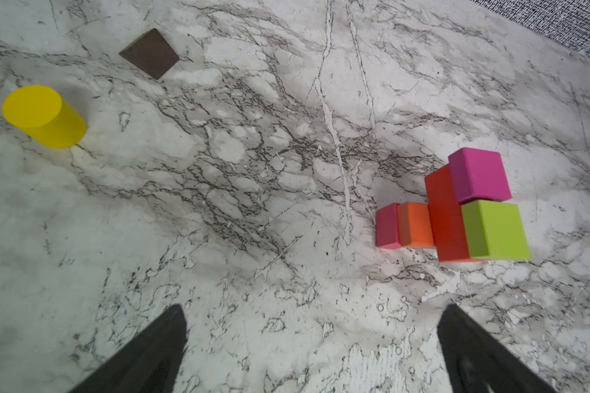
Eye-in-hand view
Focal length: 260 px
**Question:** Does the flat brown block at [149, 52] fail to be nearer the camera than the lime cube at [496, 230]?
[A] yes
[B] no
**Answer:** A

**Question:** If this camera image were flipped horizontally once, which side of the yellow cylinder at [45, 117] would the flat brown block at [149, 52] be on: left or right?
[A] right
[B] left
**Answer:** B

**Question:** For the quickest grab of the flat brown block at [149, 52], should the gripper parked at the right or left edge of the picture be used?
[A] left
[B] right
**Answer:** A

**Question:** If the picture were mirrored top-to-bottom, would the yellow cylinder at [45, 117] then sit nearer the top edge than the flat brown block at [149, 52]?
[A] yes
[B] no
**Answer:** A

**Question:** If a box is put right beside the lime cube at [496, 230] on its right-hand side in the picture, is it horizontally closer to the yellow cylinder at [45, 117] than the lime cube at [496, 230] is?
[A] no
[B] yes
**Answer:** A

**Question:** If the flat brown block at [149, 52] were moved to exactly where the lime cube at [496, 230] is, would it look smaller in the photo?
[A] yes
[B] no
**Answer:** B

